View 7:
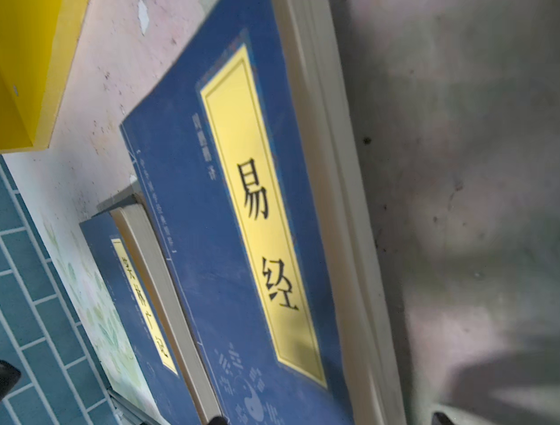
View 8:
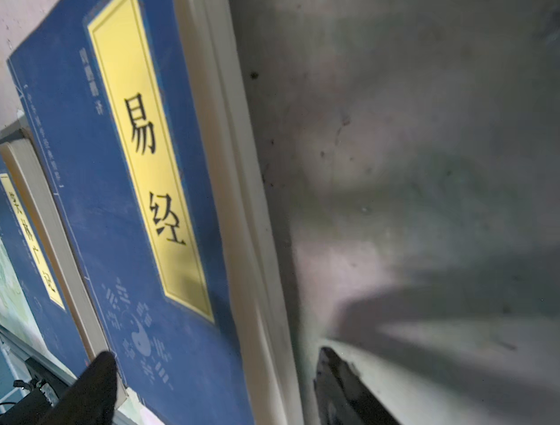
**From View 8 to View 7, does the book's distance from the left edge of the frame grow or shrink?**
Grow.

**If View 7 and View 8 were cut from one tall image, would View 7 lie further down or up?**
Up.

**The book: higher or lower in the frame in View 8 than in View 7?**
Higher.

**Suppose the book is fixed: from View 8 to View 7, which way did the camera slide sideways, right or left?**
Left.

